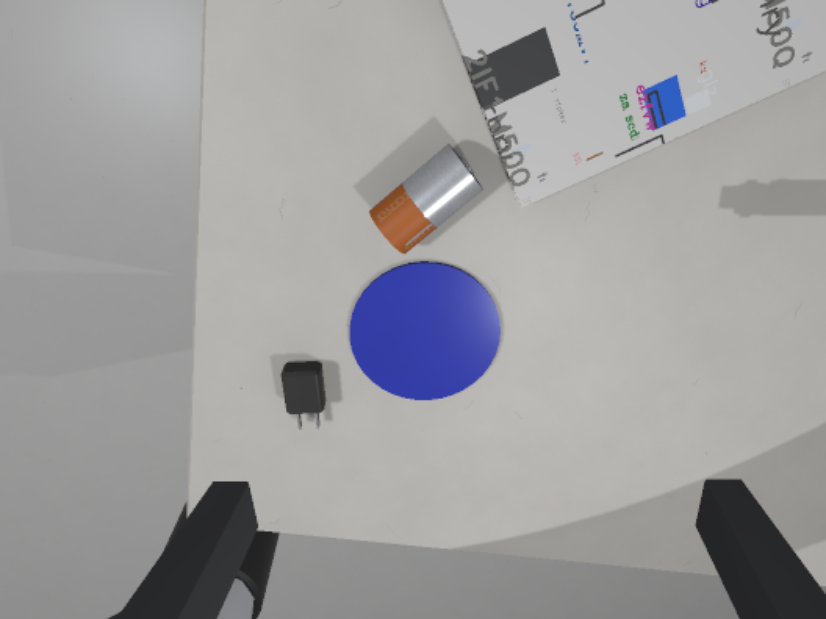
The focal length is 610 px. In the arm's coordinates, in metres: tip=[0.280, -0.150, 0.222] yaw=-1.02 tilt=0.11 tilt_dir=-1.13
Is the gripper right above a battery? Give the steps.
Battery: at (426, 199)
Spot straight below the gripper: (422, 198)
Offset right in the image ≈ 0.001 m
Offset up in the image ≈ 0.000 m
Image right, in the arm's axes = (cos(yaw), sin(yaw)) = (cos(-1.02), sin(-1.02)) = (0.523, -0.852)
Image up, in the arm's axes = (-sin(yaw), cos(yaw)) = (0.852, 0.523)
Move = offset right * image right + offset up * image up = 0.001 * (0.523, -0.852) + 0.000 * (0.852, 0.523) = (0.001, -0.001) m
New position = tip + move = (0.280, -0.150) + (0.001, -0.001) = (0.281, -0.151) m
Length of the move = sqrt(0.001^2 + (-0.001)^2) = 0.001 m
Lined up (within 0.02 m)? 0.001 < 0.02, so yes
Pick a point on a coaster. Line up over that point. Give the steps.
Coaster: at (424, 330)
Spot straight below the gripper: (422, 198)
Offset right in the image ≈ -0.003 m
Offset up in the image ≈ -0.094 m
Image right, in the arm's axes = (cos(yaw), sin(yaw)) = (cos(-1.02), sin(-1.02)) = (0.523, -0.852)
Image up, in the arm's axes = (-sin(yaw), cos(yaw)) = (0.852, 0.523)
Move = offset right * image right + offset up * image up = -0.003 * (0.523, -0.852) + (-0.094) * (0.852, 0.523) = (-0.082, -0.047) m
New position = tip + move = (0.280, -0.150) + (-0.082, -0.047) = (0.198, -0.197) m
Length of the move = sqrt((-0.082)^2 + (-0.047)^2) = 0.095 m
Lined up before the move (within 0.02 m)? 0.095 >= 0.02, so no
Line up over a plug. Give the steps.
Plug: at (304, 390)
Spot straight below the gripper: (422, 198)
Offset right in the image ≈ -0.086 m
Offset up in the image ≈ -0.127 m
Image right, in the arm's axes = (cos(yaw), sin(yaw)) = (cos(-1.02), sin(-1.02)) = (0.523, -0.852)
Image up, in the arm's axes = (-sin(yaw), cos(yaw)) = (0.852, 0.523)
Move = offset right * image right + offset up * image up = -0.086 * (0.523, -0.852) + (-0.127) * (0.852, 0.523) = (-0.153, 0.007) m
New position = tip + move = (0.280, -0.150) + (-0.153, 0.007) = (0.127, -0.143) m
Length of the move = sqrt((-0.153)^2 + 0.007^2) = 0.153 m
Lined up before the move (within 0.02 m)? 0.153 >= 0.02, so no
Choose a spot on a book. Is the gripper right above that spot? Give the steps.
Book: at (654, 36)
Spot straight below the gripper: (422, 198)
Offset right in the image ≈ 0.131 m
Offset up in the image ≈ 0.079 m
Image right, in the arm's axes = (cos(yaw), sin(yaw)) = (cos(-1.02), sin(-1.02)) = (0.523, -0.852)
Image up, in the arm's axes = (-sin(yaw), cos(yaw)) = (0.852, 0.523)
Move = offset right * image right + offset up * image up = 0.131 * (0.523, -0.852) + 0.079 * (0.852, 0.523) = (0.136, -0.070) m
New position = tip + move = (0.280, -0.150) + (0.136, -0.070) = (0.416, -0.220) m
Length of the move = sqrt(0.136^2 + (-0.070)^2) = 0.153 m
Lined up (within 0.02 m)? 0.153 >= 0.02, so no
